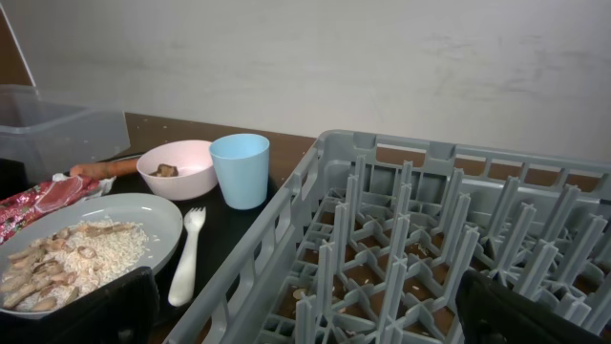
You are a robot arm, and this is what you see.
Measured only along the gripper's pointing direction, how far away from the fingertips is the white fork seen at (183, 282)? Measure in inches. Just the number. 6.2
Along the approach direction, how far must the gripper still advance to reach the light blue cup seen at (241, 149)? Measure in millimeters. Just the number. 337
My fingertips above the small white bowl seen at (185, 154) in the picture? No.
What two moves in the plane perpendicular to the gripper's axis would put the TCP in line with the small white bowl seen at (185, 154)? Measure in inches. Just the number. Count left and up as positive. (+7.5, -4.3)
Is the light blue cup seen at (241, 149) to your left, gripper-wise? Yes.
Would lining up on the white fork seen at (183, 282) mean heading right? No.
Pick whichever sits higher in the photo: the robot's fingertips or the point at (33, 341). The robot's fingertips.
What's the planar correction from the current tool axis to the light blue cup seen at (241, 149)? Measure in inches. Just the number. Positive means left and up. (+3.5, -3.2)
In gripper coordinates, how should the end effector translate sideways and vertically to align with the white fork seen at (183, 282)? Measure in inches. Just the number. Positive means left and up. (+4.6, -6.0)
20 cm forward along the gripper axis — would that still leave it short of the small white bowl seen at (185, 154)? Yes.
